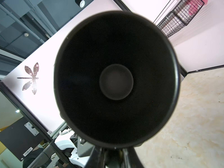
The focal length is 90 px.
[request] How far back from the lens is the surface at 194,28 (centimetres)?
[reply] 53.0 cm
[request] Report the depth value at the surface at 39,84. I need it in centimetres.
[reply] 67.7 cm
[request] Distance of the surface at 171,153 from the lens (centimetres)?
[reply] 41.8 cm
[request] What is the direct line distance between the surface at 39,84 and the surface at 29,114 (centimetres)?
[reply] 19.4 cm
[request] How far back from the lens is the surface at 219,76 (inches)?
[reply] 19.4 in
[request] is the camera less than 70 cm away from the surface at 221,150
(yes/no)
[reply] yes
